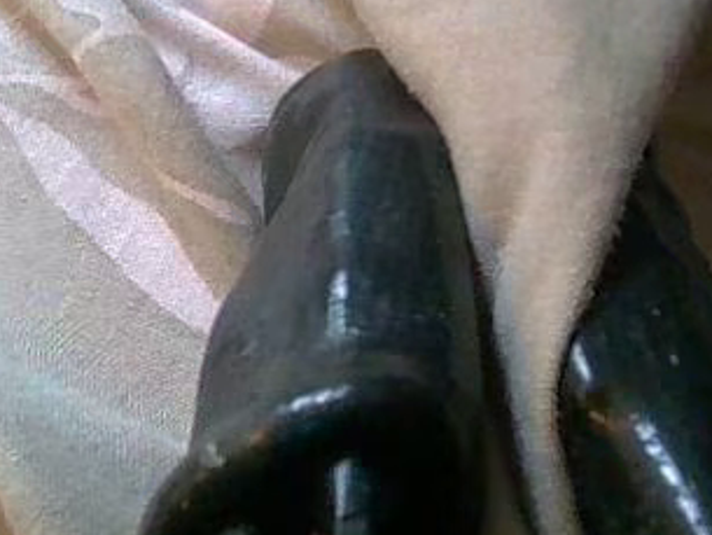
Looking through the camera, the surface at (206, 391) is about 62 millimeters away.
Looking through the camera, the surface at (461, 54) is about 68 millimeters away.
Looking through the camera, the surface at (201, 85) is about 96 millimeters away.
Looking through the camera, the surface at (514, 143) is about 63 millimeters away.
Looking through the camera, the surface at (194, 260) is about 90 millimeters away.
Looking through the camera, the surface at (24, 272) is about 90 millimeters away.
